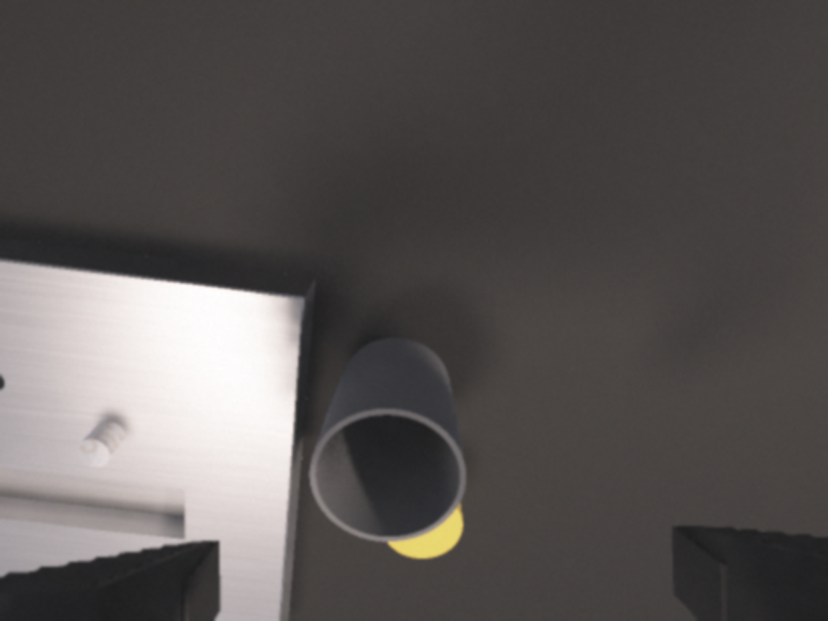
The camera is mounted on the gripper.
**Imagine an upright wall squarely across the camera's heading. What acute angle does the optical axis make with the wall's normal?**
approximately 70°

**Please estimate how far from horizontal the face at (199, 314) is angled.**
approximately 0°

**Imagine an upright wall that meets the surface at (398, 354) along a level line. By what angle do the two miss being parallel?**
approximately 3°

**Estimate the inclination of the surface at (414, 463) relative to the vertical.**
approximately 3°

